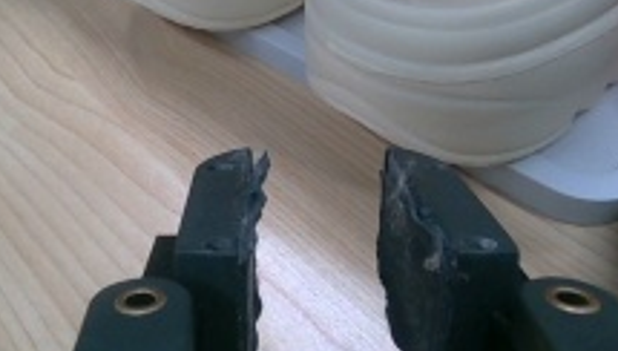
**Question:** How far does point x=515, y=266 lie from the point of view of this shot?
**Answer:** Approx. 7.7 cm.

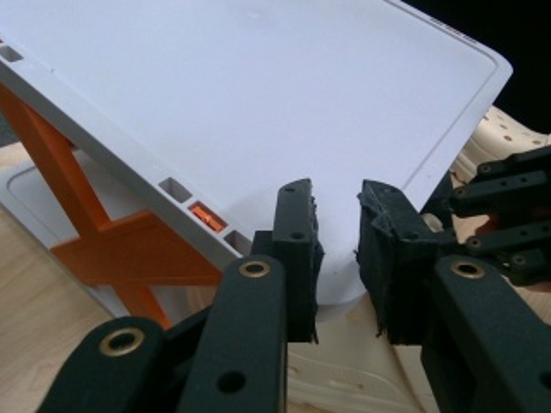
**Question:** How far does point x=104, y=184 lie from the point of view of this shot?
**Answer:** Approx. 31.2 cm.

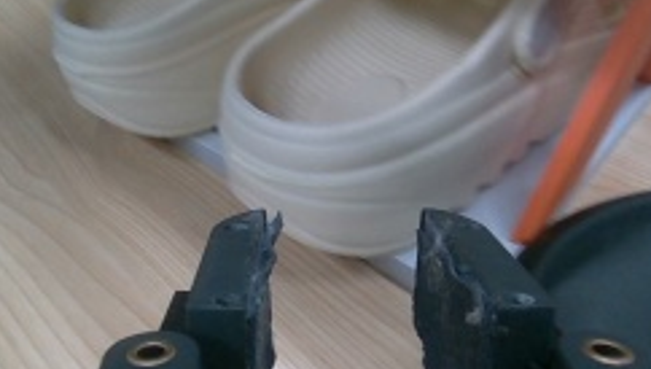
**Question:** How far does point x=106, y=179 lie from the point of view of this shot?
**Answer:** Approx. 26.0 cm.

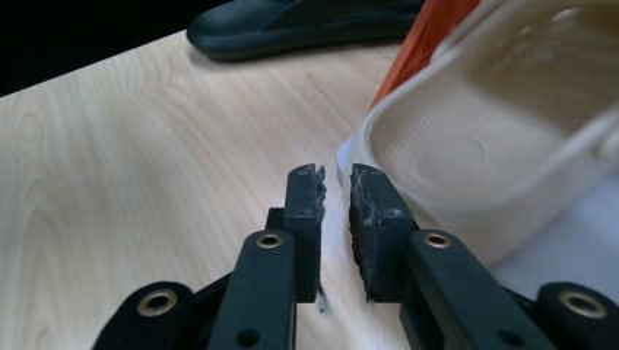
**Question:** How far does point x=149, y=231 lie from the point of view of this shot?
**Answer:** Approx. 19.2 cm.

